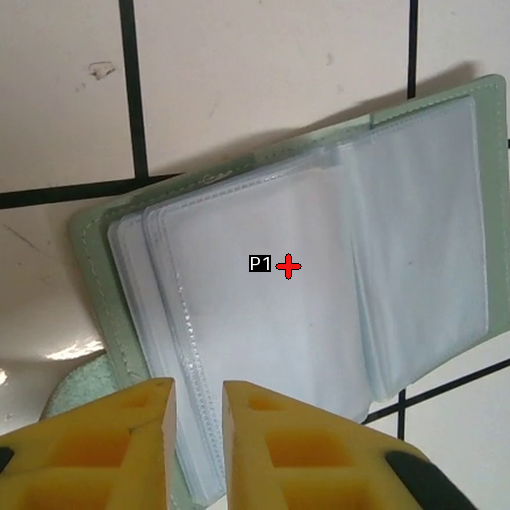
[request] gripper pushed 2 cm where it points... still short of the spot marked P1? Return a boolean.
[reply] true
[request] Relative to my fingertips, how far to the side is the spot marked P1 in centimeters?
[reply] right by 2.7 cm
